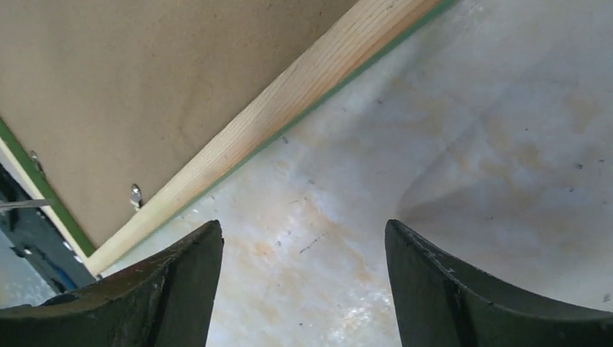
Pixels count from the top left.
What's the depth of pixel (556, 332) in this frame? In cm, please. 5 cm
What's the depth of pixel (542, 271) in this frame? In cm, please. 13 cm
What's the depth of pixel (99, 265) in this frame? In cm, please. 30 cm
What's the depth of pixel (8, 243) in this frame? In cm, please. 46 cm
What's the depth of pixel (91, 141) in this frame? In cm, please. 24 cm
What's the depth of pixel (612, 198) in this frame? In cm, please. 11 cm
